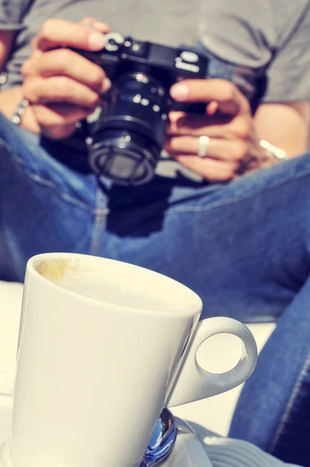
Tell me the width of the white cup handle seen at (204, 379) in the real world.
2.9 centimeters
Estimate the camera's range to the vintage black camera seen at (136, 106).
50.0 centimeters
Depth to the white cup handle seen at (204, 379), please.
35.8 centimeters
